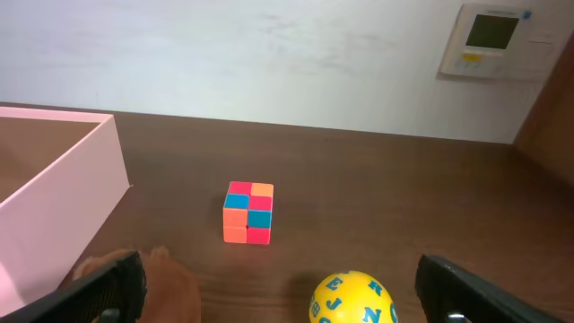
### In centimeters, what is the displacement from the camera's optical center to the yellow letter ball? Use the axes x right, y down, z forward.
4.8, 9.9, 20.6

